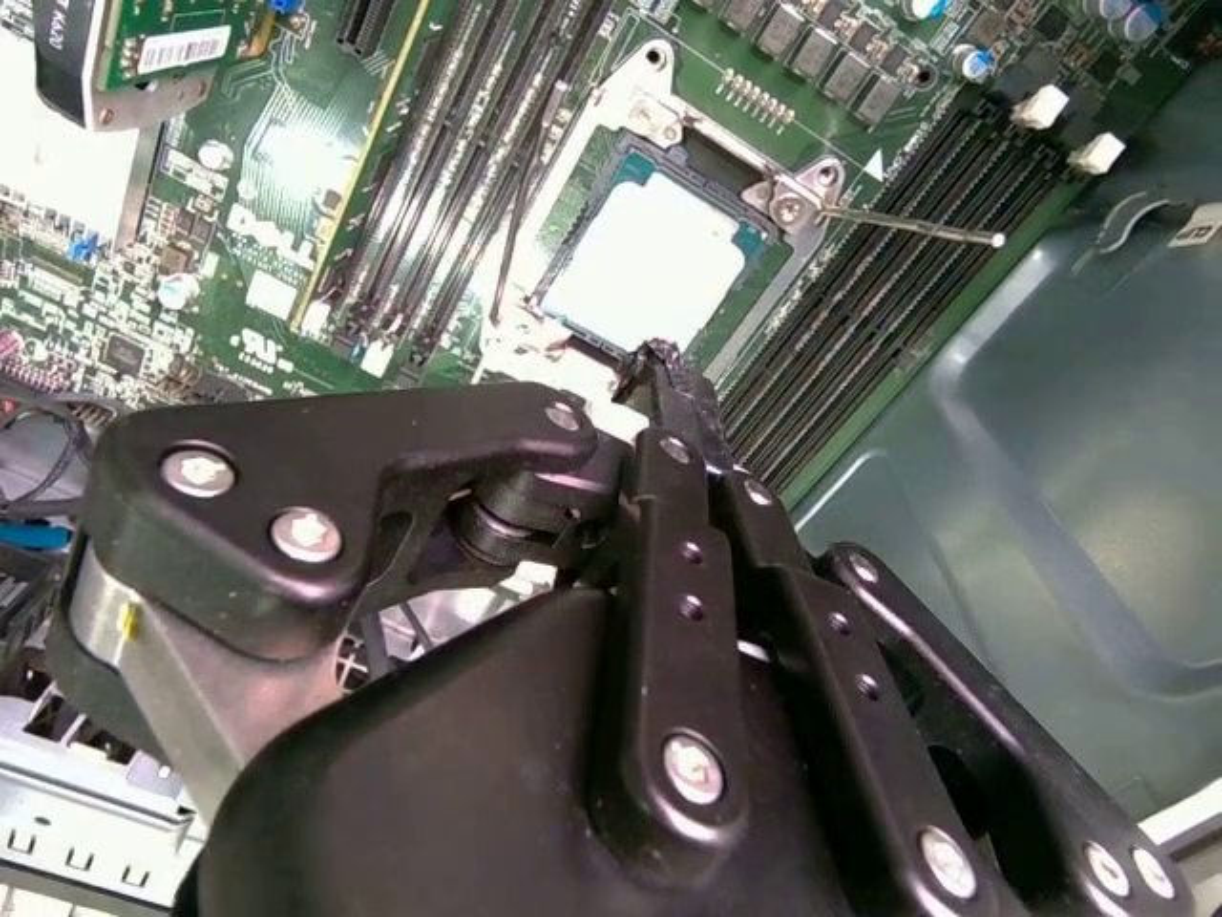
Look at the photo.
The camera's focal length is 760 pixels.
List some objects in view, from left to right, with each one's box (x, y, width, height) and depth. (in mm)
- green expansion card: [0, 0, 1216, 501]; 209 mm
- green circuit board: [0, 0, 1188, 405]; 220 mm
- black memory slot: [344, 4, 145, 332]; 210 mm
- black memory slot: [391, 4, 178, 307]; 202 mm
- black memory slot: [412, 0, 203, 365]; 219 mm
- black memory slot: [726, 103, 336, 384]; 226 mm
- blue silver capacitor: [951, 44, 44, 40]; 186 mm
- white plastic connector: [1012, 84, 57, 46]; 180 mm
- white plastic connector: [1069, 132, 58, 44]; 187 mm

